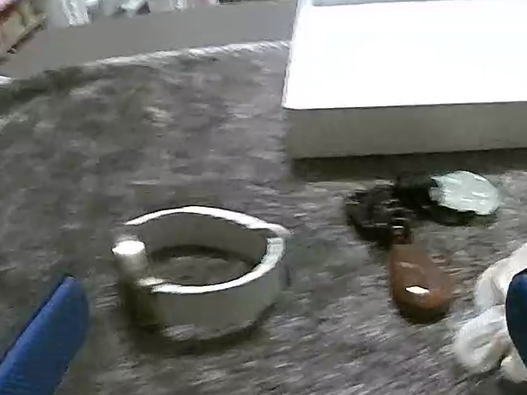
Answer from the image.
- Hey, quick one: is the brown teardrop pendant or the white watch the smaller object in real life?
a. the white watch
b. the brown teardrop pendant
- b. the brown teardrop pendant
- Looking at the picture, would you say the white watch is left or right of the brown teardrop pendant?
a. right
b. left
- b. left
